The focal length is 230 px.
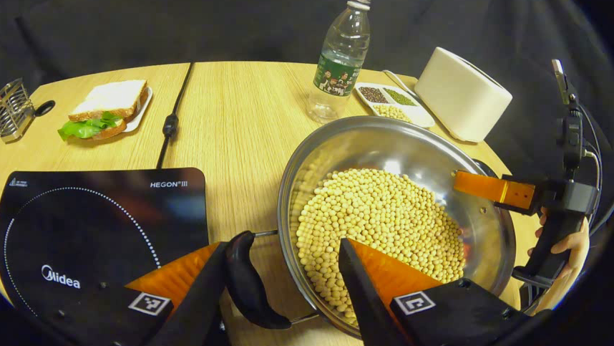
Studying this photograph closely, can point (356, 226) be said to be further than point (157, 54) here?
No

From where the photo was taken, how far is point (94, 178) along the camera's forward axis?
6.00 inches

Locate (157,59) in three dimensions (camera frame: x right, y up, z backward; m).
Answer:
(-0.340, 0.287, -0.372)

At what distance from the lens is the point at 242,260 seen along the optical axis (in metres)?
0.128

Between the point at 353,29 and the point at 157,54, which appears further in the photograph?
the point at 157,54

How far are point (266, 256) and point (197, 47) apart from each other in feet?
1.603

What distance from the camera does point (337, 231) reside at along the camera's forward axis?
0.683ft

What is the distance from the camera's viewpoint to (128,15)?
0.244m

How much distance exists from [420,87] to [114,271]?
66.8cm

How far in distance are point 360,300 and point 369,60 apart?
2.123 ft

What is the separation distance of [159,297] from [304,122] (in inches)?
12.54

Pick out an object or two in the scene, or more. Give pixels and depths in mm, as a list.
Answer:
- wooden table [239,116]: 318 mm
- pot [396,151]: 271 mm

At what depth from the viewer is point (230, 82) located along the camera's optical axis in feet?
1.244

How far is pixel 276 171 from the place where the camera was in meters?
0.268

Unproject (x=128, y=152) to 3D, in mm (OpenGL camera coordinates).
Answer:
(-225, 22, -221)

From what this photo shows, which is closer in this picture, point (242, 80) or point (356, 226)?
point (356, 226)

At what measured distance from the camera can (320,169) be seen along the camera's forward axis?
0.766ft

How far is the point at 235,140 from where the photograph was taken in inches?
11.14
